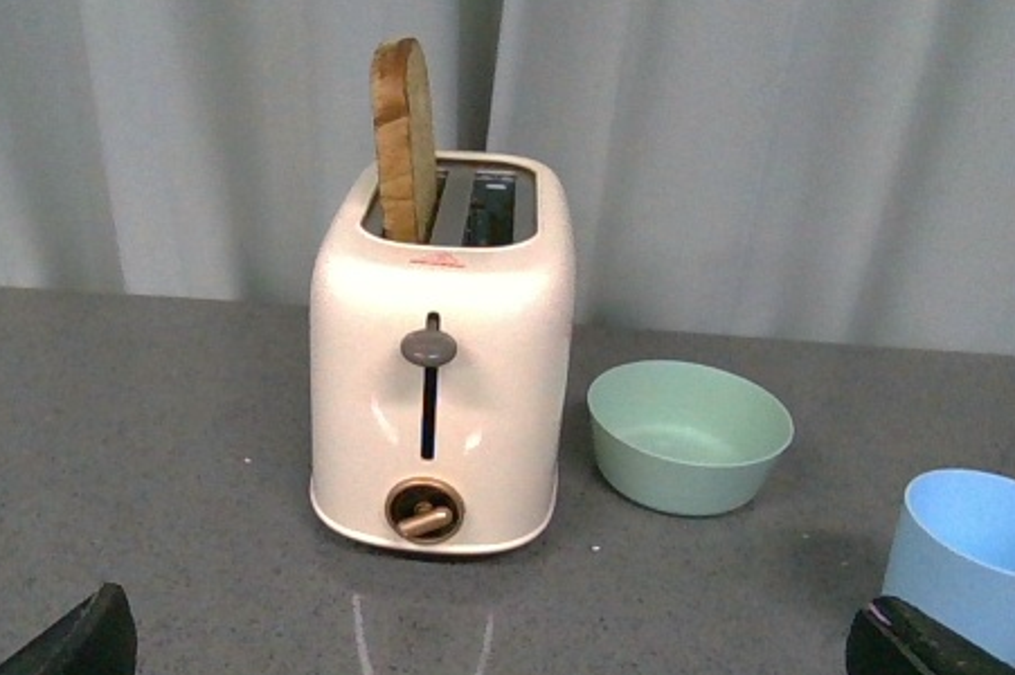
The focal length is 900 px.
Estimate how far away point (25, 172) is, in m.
0.725
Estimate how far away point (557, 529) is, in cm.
50.8
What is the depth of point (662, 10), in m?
0.610
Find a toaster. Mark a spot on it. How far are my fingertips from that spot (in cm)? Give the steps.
Where the fingertips would meet: pixel (483, 622), depth ≈ 10.2 cm
Toaster: pixel (442, 336), depth ≈ 38.7 cm
Ahead = object depth - fingertip depth = 38.7 - 10.2 = 28.5 cm
Right of the fingertips ≈ 0.7 cm
Down from the fingertips ≈ -6.3 cm
Straight-line distance = sqrt(ahead^2 + right^2 + down^2) = sqrt(28.5^2 + 0.7^2 + (-6.3)^2) = 29.2 cm
